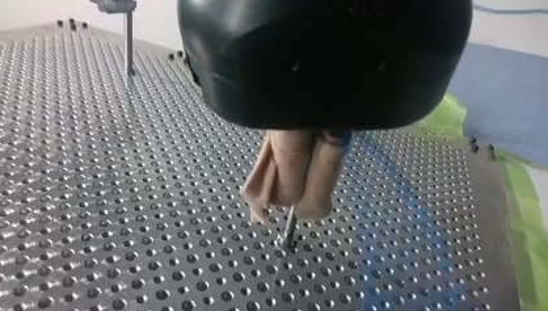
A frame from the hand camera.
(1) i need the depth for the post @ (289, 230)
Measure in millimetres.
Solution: 336 mm
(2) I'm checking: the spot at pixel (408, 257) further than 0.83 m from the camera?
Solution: nope
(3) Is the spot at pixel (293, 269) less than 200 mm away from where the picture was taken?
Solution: nope
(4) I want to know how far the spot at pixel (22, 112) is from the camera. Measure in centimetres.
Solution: 46.0 cm
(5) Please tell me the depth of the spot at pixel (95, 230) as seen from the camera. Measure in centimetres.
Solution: 31.8 cm
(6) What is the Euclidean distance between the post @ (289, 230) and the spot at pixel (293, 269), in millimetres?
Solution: 34 mm
